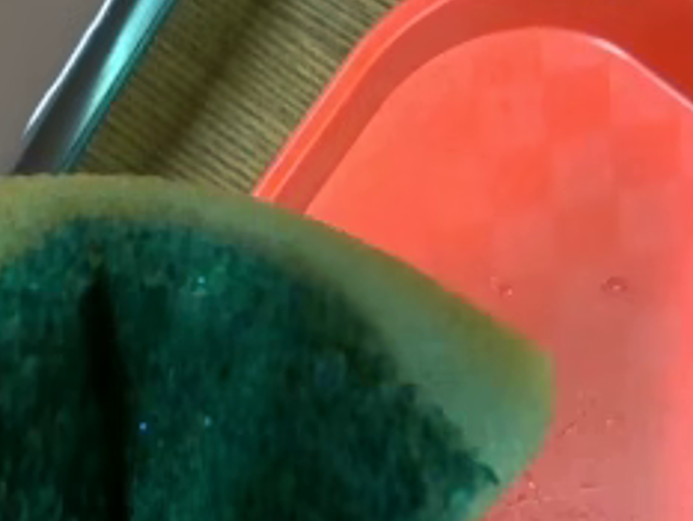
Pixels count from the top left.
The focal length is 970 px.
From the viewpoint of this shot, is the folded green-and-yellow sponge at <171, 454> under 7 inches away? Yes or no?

yes

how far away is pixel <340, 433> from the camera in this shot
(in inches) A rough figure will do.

3 inches

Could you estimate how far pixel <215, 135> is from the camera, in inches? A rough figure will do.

7 inches

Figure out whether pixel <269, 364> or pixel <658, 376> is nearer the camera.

pixel <269, 364>

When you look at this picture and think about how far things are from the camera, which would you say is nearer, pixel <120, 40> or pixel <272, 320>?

pixel <272, 320>

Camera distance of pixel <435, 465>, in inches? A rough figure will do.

3 inches

